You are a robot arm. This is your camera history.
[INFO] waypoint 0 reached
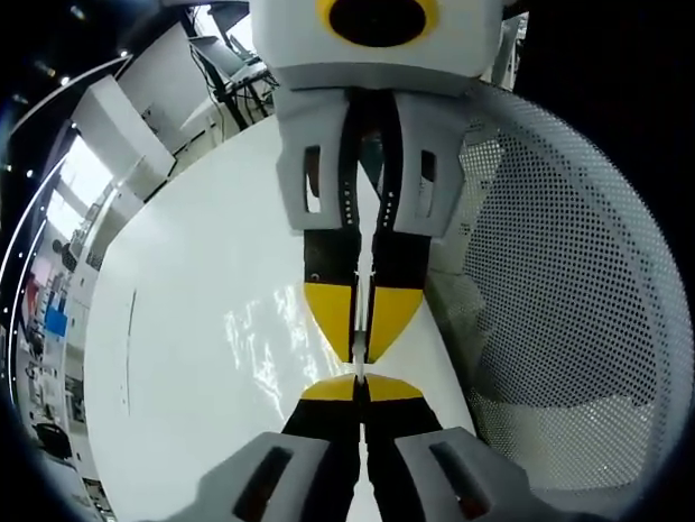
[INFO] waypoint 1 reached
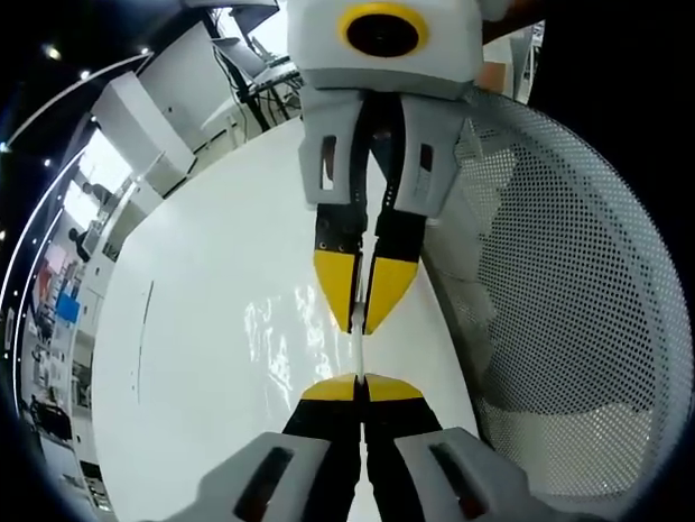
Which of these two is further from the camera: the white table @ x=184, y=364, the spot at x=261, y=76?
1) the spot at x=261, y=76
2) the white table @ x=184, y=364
1)
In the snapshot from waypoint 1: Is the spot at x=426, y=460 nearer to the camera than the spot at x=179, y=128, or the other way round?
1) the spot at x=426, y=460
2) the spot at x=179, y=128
1)
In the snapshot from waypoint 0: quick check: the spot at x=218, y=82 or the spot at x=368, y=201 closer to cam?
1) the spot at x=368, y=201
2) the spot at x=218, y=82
1)
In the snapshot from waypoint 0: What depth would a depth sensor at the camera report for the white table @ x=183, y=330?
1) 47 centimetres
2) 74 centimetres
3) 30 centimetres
3)
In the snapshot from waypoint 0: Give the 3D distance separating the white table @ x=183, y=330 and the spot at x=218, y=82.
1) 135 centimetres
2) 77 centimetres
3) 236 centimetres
2)
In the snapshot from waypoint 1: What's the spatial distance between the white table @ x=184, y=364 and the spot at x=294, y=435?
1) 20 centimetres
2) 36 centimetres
2)
